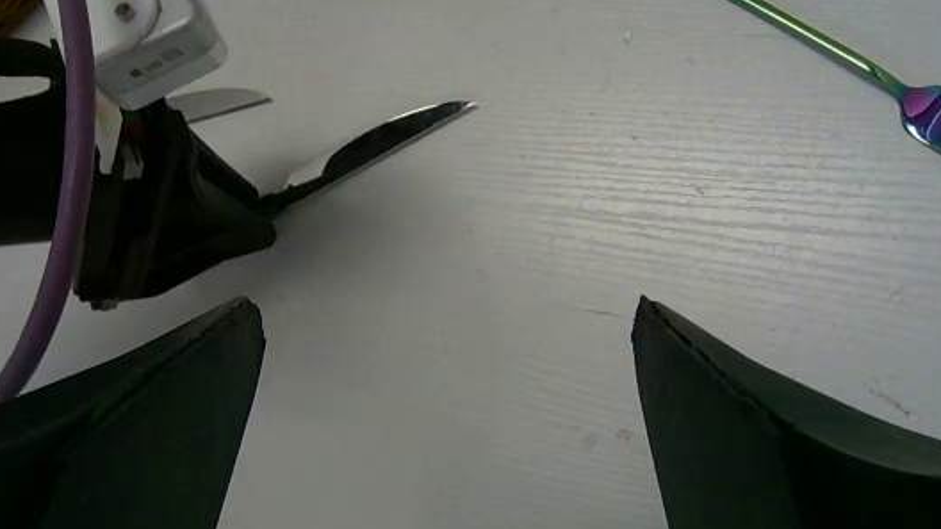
Ignoring sideways offset, the silver knife at [398, 132] is ahead of the fingertips along the approach axis by 19 cm.
The lateral offset of the silver knife at [398, 132] from the gripper fingertips is 4 cm left.
